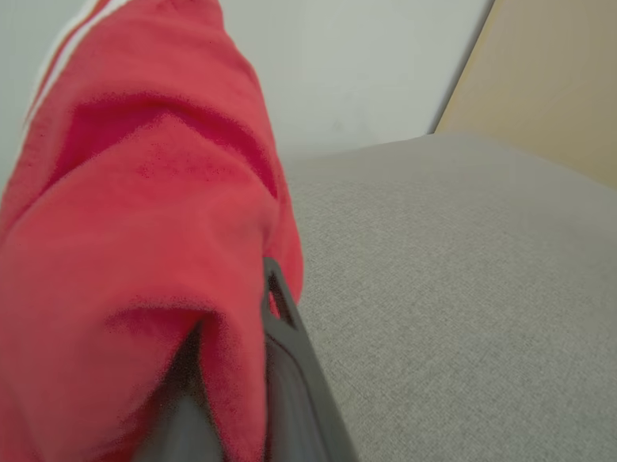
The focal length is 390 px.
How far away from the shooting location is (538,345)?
0.25 meters

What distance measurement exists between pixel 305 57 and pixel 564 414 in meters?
0.62

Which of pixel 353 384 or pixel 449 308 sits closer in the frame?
pixel 353 384

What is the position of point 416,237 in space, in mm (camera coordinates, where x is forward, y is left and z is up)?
(319, -83, -5)

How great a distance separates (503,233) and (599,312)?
96mm

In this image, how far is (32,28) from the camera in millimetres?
369

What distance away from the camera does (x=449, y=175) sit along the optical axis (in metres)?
0.47

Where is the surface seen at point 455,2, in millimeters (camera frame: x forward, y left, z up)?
(849, -299, 474)

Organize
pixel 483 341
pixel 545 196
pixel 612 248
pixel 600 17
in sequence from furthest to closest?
pixel 600 17
pixel 545 196
pixel 612 248
pixel 483 341

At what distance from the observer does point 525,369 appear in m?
0.23

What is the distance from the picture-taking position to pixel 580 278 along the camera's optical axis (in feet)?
1.10

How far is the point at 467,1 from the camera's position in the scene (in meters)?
0.87

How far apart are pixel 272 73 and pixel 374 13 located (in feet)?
0.79

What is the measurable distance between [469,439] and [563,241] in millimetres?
280

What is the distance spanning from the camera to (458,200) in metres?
0.41

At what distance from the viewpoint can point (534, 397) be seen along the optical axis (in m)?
0.21

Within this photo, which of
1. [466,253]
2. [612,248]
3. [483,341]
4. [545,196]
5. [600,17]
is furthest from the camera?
[600,17]

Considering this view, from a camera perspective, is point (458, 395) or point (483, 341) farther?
point (483, 341)

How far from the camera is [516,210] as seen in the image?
1.392 ft

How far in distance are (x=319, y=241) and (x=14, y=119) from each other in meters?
0.39

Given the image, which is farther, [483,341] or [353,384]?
[483,341]

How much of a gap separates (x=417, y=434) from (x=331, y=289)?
0.09m

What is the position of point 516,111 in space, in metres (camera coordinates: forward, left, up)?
(0.963, -0.474, 0.276)
